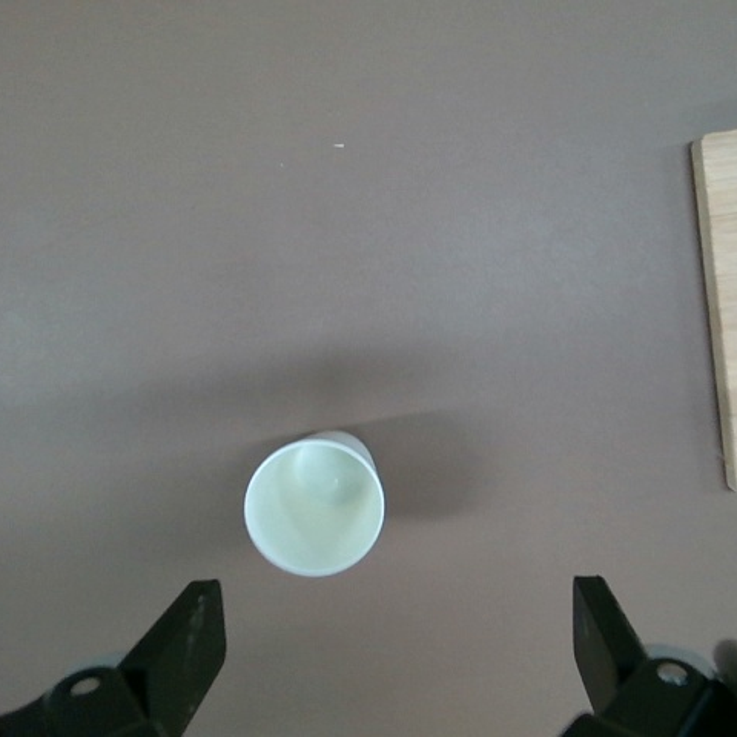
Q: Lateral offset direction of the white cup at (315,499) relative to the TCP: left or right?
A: left
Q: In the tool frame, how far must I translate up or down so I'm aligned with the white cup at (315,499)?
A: down 5.3 cm
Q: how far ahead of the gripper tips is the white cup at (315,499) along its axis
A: roughly 22.8 cm
